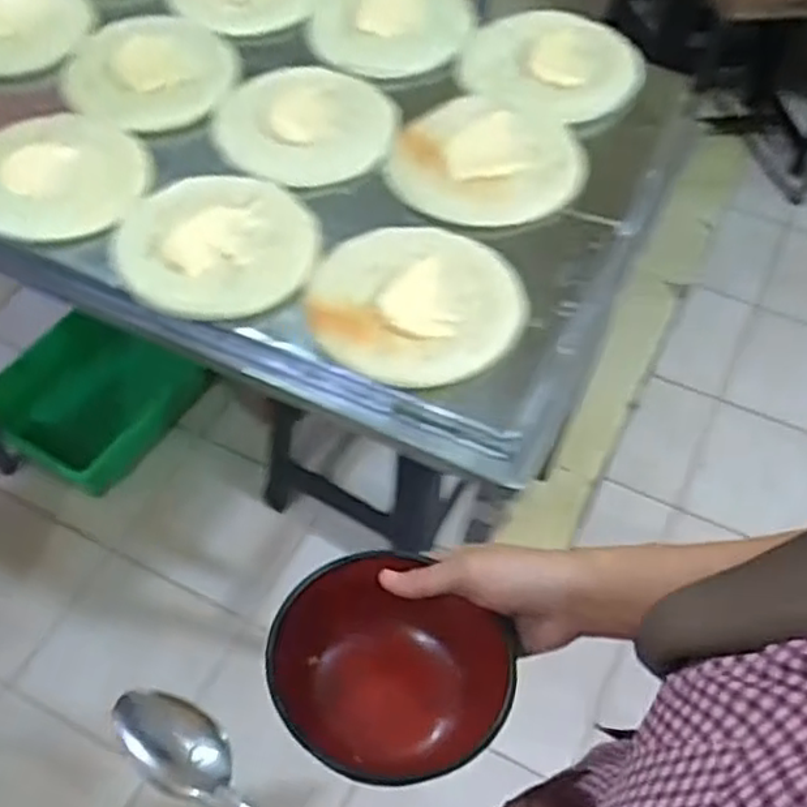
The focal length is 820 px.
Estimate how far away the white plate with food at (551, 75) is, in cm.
97.1
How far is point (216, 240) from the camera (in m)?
0.825
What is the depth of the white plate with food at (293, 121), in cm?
94.2
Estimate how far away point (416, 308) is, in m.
0.770
